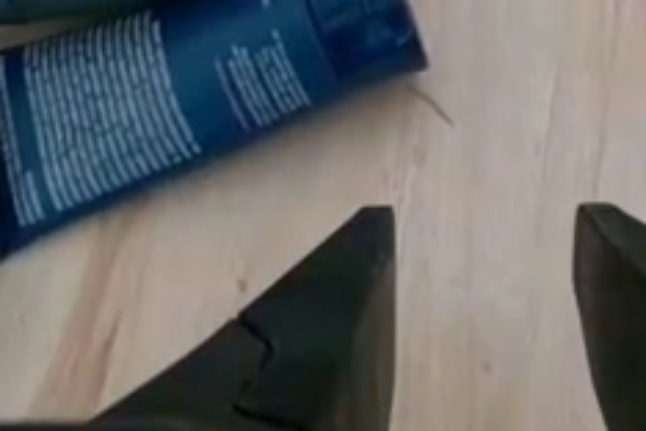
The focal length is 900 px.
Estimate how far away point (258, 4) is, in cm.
17.6
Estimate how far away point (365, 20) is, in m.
0.17
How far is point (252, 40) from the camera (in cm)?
17.4
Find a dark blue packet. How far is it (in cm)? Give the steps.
Pixel: (131, 98)
Opposite edges: (141, 11), (206, 157)
Size in the image = √((206 - 141)² + (157 - 11)²) = 160 px
Real size ≈ 3.3 cm
Distance from the camera = focal length × real size / size in the image = 900 × 3.3 / 160 = 18.6 cm
